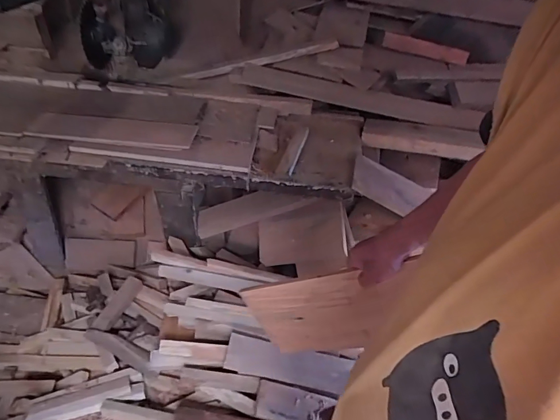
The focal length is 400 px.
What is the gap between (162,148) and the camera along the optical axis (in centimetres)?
127.0

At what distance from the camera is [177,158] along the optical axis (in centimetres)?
129.4

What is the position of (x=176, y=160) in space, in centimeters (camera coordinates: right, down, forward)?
(-34.6, -16.5, 130.0)

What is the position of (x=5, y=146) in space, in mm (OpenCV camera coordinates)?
(-908, -210, 1251)

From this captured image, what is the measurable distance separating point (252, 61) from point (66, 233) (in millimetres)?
1172

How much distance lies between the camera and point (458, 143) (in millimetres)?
1563

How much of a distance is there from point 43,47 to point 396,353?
2.029m

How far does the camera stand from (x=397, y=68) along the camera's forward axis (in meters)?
1.668

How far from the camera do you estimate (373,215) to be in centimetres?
145.5

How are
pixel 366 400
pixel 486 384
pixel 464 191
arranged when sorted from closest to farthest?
1. pixel 486 384
2. pixel 464 191
3. pixel 366 400

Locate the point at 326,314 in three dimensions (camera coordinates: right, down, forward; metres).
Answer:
(0.090, 0.203, 0.783)

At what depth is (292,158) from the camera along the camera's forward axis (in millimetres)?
1416

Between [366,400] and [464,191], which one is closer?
[464,191]

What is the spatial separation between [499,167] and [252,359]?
1.125 m

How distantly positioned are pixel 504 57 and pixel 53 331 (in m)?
2.216

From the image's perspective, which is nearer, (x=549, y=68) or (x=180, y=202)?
(x=549, y=68)

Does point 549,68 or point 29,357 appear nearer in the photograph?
point 549,68

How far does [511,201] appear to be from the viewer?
21.5cm

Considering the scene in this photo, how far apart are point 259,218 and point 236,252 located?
0.330m

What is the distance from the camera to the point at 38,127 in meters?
1.280

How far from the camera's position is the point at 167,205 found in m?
1.576

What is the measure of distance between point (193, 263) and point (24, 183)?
32.33 inches

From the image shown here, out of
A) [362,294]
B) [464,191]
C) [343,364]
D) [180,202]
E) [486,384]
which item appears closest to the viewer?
[486,384]
